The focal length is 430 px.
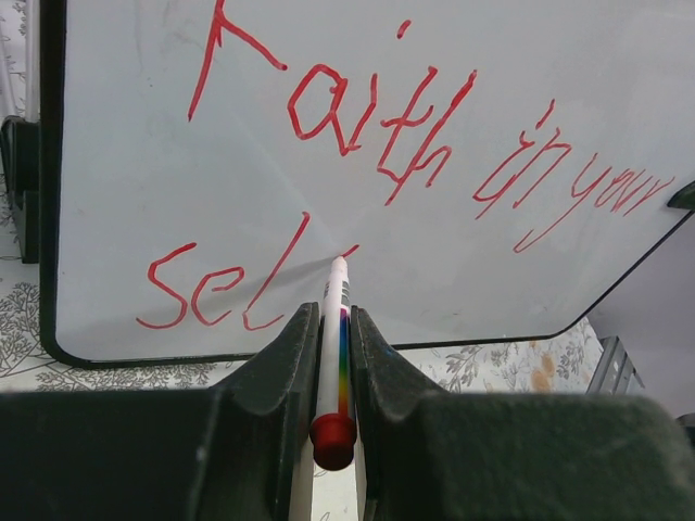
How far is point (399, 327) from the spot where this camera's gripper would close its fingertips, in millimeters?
146

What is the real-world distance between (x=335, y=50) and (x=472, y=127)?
77 mm

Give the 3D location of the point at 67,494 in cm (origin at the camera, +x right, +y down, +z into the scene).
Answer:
(-1.9, 1.6, 2.9)

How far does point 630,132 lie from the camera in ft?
0.76

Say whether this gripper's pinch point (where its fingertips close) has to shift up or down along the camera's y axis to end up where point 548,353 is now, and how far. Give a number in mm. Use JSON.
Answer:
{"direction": "down", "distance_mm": 93}

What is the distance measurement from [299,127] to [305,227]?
4.9 centimetres

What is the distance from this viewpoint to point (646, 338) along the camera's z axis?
67.1 cm

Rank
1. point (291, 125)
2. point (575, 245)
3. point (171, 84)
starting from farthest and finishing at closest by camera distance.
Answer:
point (575, 245)
point (291, 125)
point (171, 84)

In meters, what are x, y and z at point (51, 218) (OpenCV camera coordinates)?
(-0.099, -0.016, 0.145)

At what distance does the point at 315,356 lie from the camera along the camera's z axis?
0.11 m

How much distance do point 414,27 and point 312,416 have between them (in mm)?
132

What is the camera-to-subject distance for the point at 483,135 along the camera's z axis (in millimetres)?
194

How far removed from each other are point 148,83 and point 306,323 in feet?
0.28

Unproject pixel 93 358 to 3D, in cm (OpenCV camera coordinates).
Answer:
(-11.5, 4.4, 19.9)

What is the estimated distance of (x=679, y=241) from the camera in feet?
1.94

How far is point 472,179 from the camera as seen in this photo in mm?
212

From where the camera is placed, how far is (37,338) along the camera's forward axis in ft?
0.65

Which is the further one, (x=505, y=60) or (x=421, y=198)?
(x=421, y=198)

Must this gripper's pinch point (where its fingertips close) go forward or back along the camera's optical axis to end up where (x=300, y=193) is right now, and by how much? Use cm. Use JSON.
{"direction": "forward", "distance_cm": 2.9}

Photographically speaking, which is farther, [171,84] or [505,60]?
[505,60]

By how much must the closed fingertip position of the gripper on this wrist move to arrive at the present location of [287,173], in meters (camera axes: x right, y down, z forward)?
(-0.019, -0.054, 0.019)

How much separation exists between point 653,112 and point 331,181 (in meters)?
0.18

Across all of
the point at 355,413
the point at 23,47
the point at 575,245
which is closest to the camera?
the point at 355,413

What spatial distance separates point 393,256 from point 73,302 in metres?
0.15

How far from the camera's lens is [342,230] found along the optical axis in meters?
0.20

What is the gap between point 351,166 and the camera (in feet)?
0.58

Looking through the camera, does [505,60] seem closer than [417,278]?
Yes
